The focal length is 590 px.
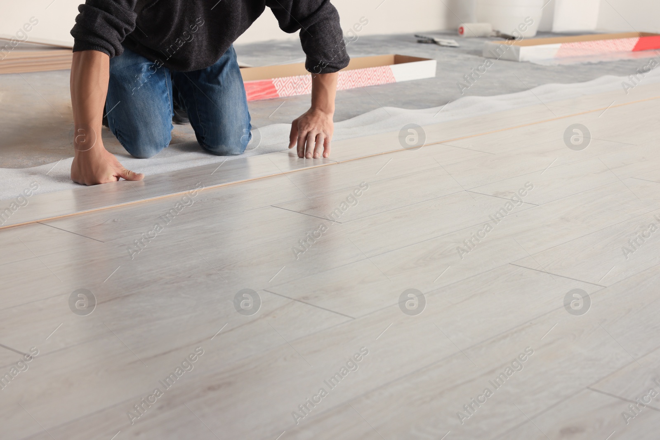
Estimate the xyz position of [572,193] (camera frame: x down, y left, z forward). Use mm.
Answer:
(-71, -643, 1572)

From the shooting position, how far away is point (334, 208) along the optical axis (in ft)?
4.82

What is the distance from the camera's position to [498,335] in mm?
906

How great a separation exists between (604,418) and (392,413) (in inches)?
10.3

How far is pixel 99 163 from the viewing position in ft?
5.32

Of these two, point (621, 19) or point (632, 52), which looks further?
point (621, 19)

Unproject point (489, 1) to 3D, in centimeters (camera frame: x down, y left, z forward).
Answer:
(-259, -189, 701)

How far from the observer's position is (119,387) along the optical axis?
78 cm

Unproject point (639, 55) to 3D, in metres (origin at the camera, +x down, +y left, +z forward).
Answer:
(-1.45, -2.73, 5.22)

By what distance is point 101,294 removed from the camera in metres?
1.04

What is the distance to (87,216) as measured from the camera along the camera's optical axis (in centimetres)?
141

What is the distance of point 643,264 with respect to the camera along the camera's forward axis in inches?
45.4

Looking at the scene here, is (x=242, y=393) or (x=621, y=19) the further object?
(x=621, y=19)

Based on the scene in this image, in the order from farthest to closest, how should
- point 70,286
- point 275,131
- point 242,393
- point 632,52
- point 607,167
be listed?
point 632,52 → point 275,131 → point 607,167 → point 70,286 → point 242,393

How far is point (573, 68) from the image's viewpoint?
14.0 feet

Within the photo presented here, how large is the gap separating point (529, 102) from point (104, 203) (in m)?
2.14

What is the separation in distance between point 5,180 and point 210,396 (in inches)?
49.0

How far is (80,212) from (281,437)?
95 cm

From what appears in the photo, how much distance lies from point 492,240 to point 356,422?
2.17ft

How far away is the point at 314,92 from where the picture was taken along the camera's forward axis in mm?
1892

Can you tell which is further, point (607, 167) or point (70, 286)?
point (607, 167)

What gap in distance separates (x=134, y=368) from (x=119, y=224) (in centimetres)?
62

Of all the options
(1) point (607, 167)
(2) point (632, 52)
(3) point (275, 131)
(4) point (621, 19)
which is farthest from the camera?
(4) point (621, 19)
